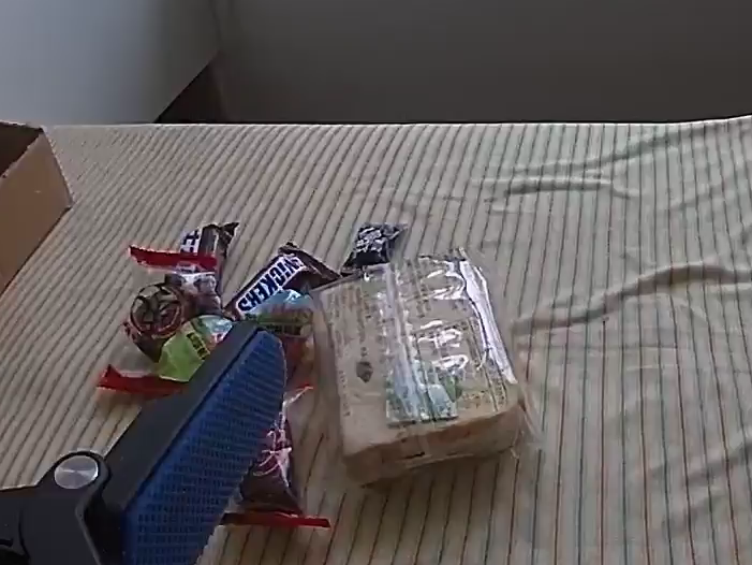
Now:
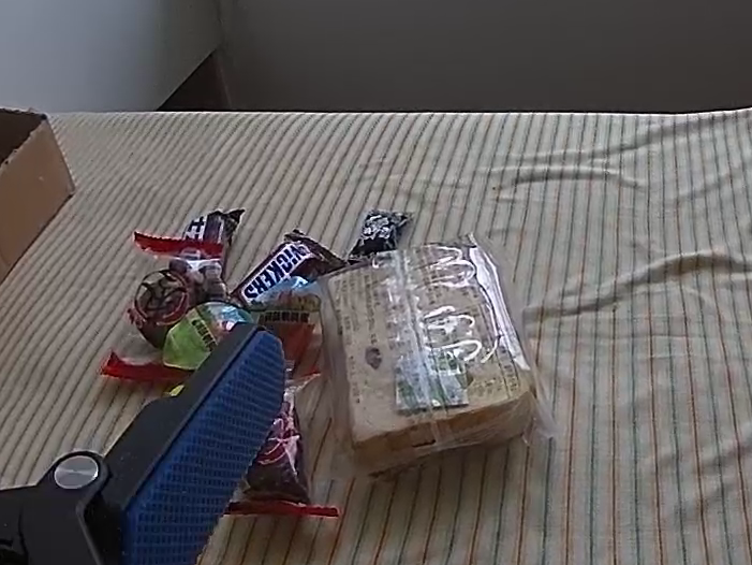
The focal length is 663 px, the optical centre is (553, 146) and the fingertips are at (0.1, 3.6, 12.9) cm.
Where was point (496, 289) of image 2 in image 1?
[485, 302]
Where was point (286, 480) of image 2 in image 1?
[278, 491]
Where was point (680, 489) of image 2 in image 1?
[668, 500]
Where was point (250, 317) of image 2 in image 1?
[245, 327]
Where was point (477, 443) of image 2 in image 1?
[467, 455]
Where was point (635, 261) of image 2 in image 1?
[626, 273]
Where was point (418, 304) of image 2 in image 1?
[408, 318]
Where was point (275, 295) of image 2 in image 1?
[268, 309]
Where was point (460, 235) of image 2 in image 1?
[451, 248]
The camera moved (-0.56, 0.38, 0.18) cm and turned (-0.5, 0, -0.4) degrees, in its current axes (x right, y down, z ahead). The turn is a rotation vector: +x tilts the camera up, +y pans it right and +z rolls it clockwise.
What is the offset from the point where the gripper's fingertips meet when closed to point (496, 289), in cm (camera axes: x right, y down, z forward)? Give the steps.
Same point in image 1: (485, 302)
Lens distortion: small
Without the rotation = (485, 302) rotated by (0.5, 0, 0.4) degrees = (484, 295)
Disparity in x = 484 - 496 = -12 px
Pixels from centre = 484 - 553 = -69 px
Depth = (focal length * move right - pixels from centre * move ahead) / disparity = (663 * (-0.56) - (-69) * 0.18) / (-12) = (-371.28 - (-12.42)) / (-12) = -358.86 / (-12) = 29.9 cm
Right of the camera: about -2.6 cm
Down from the camera: about 6.6 cm
From the fingertips = (right, down, depth) - fingertips = (-2.6, 6.6, 29.9) - (0.1, 3.6, 12.9) = (-2.7, 3.0, 17.0) cm
Between the fingers? no
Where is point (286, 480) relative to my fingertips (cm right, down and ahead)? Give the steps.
Same point in image 1: (278, 491)
Lens distortion: too large to triangulate
Depth by eye: about 21.6 cm
Right of the camera: about -10.2 cm
Down from the camera: about 12.8 cm
From the fingertips = (right, down, depth) - fingertips = (-10.2, 12.8, 21.6) - (0.1, 3.6, 12.9) = (-10.3, 9.2, 8.7) cm
Between the fingers? no
